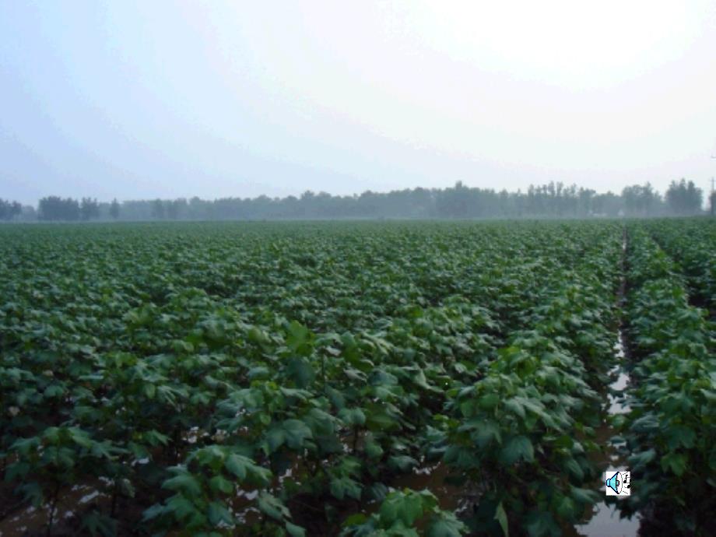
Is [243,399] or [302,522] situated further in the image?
[302,522]

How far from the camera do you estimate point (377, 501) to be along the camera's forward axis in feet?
15.5

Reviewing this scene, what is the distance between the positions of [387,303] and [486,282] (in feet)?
7.43

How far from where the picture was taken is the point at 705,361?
5.14 meters

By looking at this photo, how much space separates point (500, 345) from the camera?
9.30 metres

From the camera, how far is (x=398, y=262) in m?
17.0

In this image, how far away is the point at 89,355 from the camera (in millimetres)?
6211

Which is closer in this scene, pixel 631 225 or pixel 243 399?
pixel 243 399

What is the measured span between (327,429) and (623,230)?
4845cm

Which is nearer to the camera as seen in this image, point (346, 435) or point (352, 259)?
point (346, 435)

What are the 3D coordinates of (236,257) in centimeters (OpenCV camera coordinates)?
(-334, -29, 1844)

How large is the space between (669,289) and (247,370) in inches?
267

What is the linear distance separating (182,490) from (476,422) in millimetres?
1640

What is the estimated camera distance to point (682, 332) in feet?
21.1

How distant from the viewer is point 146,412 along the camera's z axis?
4742 millimetres

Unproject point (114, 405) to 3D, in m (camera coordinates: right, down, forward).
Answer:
(-1.70, 0.95, 4.65)

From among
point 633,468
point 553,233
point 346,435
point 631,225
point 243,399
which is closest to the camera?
point 243,399

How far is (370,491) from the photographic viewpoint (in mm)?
4695

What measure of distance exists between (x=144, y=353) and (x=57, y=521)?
2.50m

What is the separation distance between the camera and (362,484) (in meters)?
4.43

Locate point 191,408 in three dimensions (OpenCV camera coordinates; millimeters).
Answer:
(-1221, 1026, 4910)

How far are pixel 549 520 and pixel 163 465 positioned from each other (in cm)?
302

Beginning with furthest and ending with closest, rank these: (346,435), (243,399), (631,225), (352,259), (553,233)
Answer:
(631,225)
(553,233)
(352,259)
(346,435)
(243,399)
